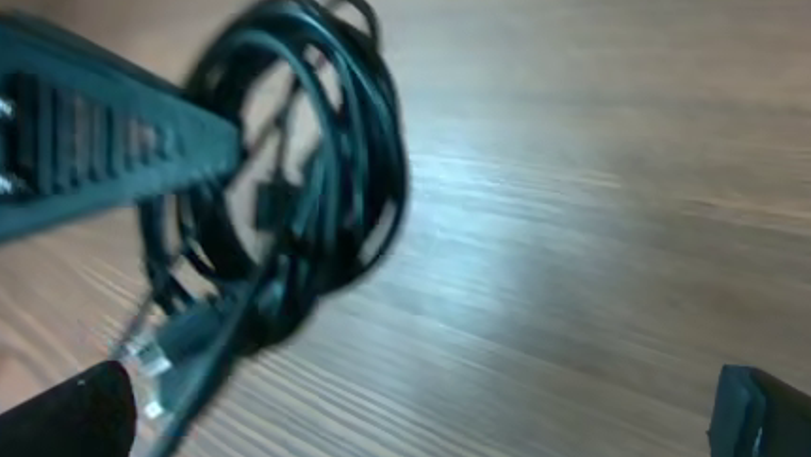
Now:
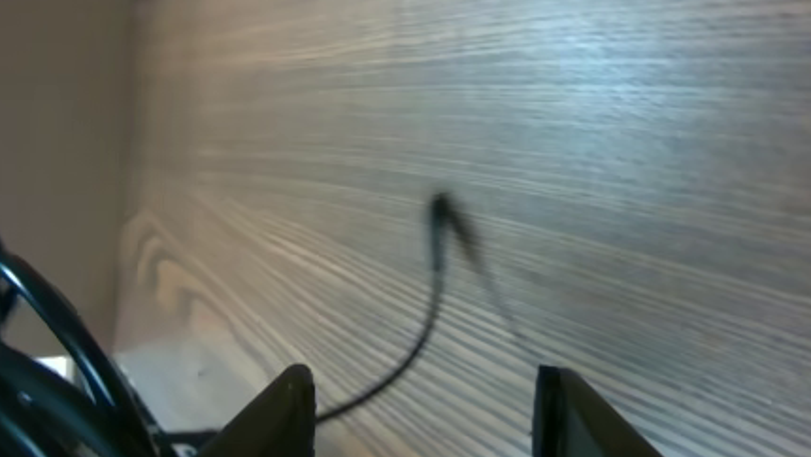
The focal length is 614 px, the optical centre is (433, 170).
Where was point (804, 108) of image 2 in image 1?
[644, 256]
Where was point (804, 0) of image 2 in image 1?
[651, 185]
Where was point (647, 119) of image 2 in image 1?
[535, 247]
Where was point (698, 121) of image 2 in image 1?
[572, 254]
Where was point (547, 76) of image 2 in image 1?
[460, 201]
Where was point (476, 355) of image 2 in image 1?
[350, 431]
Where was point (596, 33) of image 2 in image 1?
[505, 176]
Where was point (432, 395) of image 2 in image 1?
out of view
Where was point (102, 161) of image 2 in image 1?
out of view
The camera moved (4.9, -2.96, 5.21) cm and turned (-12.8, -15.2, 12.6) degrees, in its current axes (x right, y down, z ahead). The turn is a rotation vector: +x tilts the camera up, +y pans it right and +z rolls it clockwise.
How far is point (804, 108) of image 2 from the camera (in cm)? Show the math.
Match in image 1: (644, 256)
Lens distortion: small
With the camera's turn undone = (644, 256) rotated by (12.8, 15.2, -12.6) degrees = (850, 46)
Shift in y = 46 − 108 = -62 px
Pixels from centre = 46 − 170 = -124 px
Depth = (focal length × move down − pixels from centre × move ahead) / shift = (614 × (-2.96) − (-124) × 5.21) / (-62) = (-1817.44 − (-646.04)) / (-62) = -1171.4 / (-62) = 18.9 cm
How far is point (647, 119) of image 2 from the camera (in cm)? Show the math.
Match in image 1: (535, 247)
Lens distortion: small
With the camera's turn undone = (535, 247) rotated by (12.8, 15.2, -12.6) degrees = (714, 65)
Shift in x = 714 − 647 = 67 px
Pixels from centre = 714 − 433 = 281 px
Depth = (focal length × move right − pixels from centre × move ahead) / shift = (614 × 4.9 − 281 × 5.21) / 67 = (3008.6 − 1464.01) / 67 = 1544.59 / 67 = 23.1 cm
